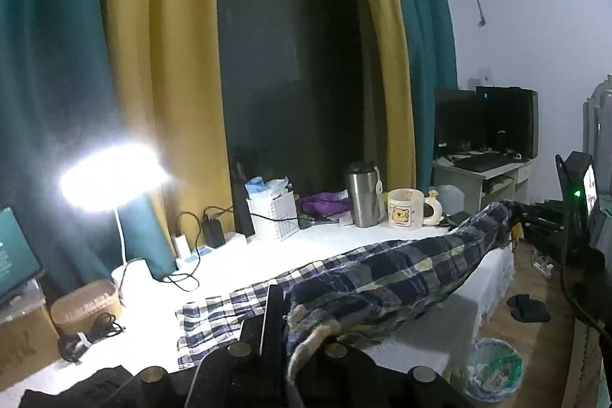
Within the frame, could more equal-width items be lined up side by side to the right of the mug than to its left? No.
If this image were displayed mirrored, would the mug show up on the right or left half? Left.
